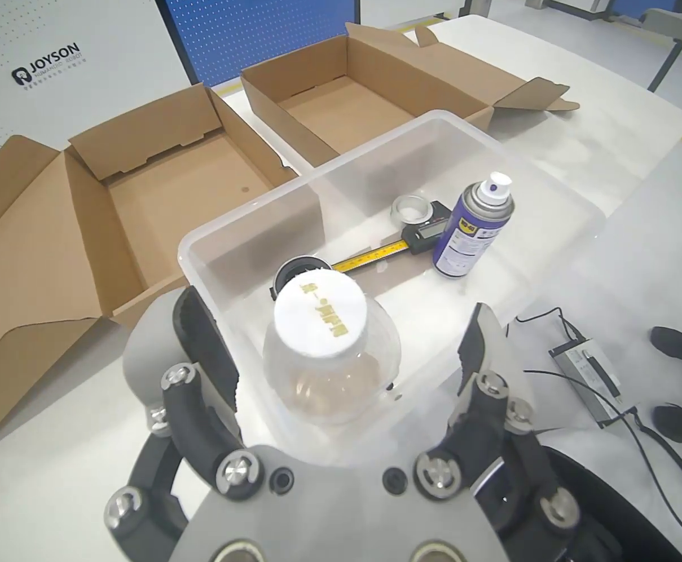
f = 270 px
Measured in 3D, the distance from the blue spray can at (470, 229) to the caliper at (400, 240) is 9.5 cm.
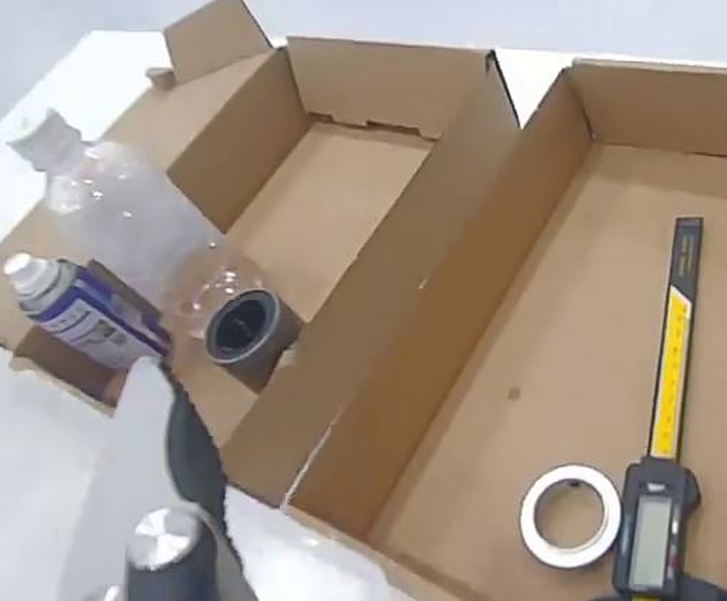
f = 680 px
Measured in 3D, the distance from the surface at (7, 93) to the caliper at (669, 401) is 384.1 cm.
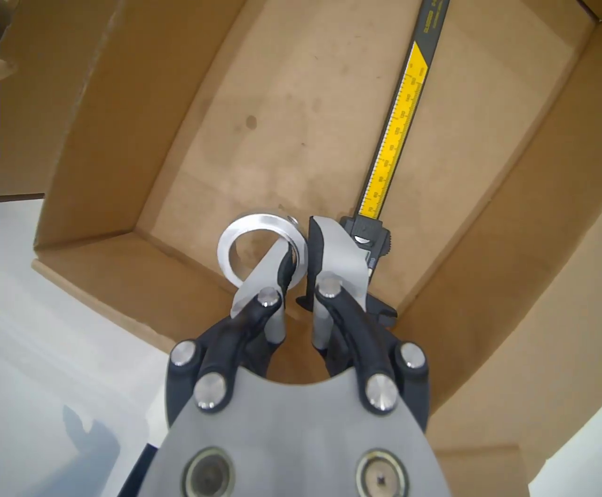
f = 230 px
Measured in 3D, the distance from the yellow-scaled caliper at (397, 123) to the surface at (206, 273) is 16.2 cm.
